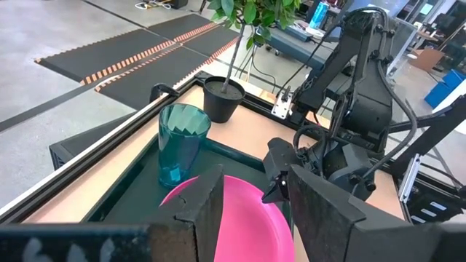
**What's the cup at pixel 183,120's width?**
I'd say 7.9 cm.

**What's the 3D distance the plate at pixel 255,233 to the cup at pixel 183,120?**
Close to 26.9 cm.

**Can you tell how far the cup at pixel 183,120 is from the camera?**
48.1 cm or so.

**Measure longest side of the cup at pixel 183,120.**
Best guess, 16.5 cm.

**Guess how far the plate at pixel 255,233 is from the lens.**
About 46.8 cm.

